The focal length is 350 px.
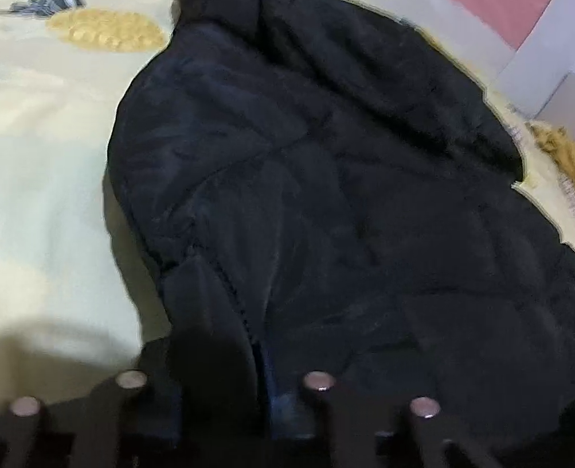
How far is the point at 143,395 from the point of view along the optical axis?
7.5cm

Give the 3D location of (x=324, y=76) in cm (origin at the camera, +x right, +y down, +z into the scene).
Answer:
(3.4, -12.9, 27.2)

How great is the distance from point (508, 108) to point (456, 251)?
1.178m

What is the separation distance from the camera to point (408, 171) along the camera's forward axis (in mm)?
235

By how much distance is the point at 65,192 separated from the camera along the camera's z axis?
13.8 cm

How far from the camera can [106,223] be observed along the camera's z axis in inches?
5.55

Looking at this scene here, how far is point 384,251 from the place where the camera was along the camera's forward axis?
18.0 centimetres

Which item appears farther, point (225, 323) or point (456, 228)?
point (456, 228)

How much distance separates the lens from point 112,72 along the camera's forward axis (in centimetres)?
20.8

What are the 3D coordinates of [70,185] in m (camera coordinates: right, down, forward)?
(-0.101, -0.022, 0.142)

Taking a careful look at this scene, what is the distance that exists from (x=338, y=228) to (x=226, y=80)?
4.11 inches

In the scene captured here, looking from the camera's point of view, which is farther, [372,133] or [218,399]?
[372,133]

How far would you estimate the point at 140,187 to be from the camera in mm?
126

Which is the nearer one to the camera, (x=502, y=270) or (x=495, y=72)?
(x=502, y=270)

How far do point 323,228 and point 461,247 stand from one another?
10.5cm

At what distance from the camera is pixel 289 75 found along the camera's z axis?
251mm

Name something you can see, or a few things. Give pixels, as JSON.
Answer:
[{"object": "yellow cloth", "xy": [572, 164]}]

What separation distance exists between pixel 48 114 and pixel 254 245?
0.144 metres
